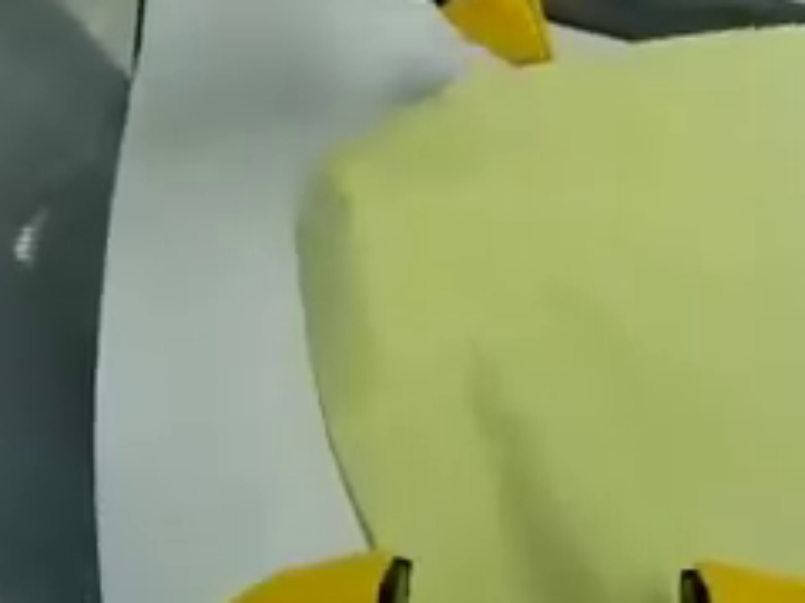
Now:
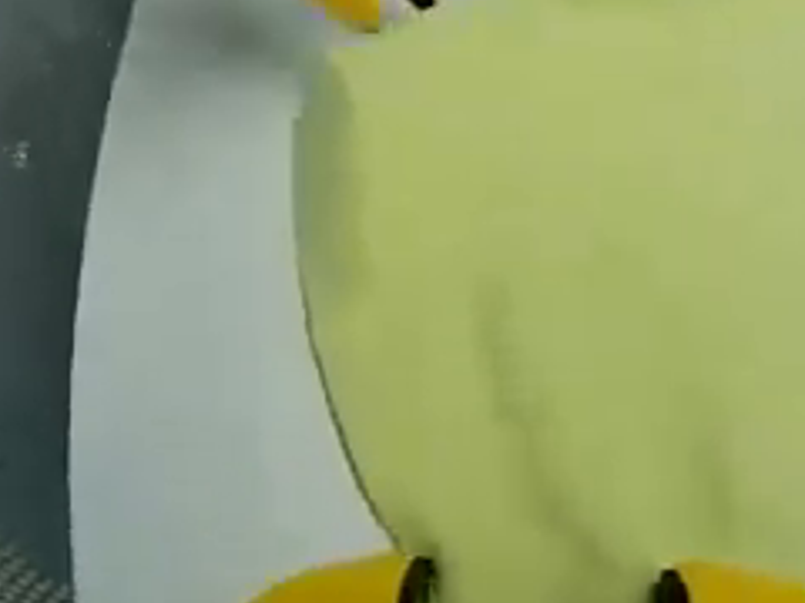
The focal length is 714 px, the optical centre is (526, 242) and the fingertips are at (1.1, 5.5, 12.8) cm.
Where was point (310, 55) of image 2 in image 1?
[310, 145]
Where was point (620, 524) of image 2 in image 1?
[623, 573]
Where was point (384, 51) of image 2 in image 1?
[380, 145]
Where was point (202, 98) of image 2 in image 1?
[207, 186]
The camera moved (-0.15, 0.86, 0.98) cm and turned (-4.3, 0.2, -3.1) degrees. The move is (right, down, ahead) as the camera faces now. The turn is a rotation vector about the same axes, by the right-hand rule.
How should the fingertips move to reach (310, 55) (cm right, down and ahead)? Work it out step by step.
Match in image 1: (310, 145)
Lens distortion: too large to triangulate
Depth ~ 26.4 cm
Right of the camera ~ -8.5 cm
Down from the camera ~ -7.4 cm
From the fingertips = (right, down, depth) - fingertips = (-8.5, -7.4, 26.4) - (1.1, 5.5, 12.8) = (-9.6, -12.9, 13.6) cm
Between the fingers? no
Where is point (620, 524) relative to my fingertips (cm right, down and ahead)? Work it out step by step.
Match in image 1: (623, 573)
Lens distortion: too large to triangulate
Depth ~ 12.9 cm
Right of the camera ~ 1.8 cm
Down from the camera ~ 5.4 cm
From the fingertips = (right, down, depth) - fingertips = (1.8, 5.4, 12.9) - (1.1, 5.5, 12.8) = (0.7, -0.1, 0.1) cm
Between the fingers? yes
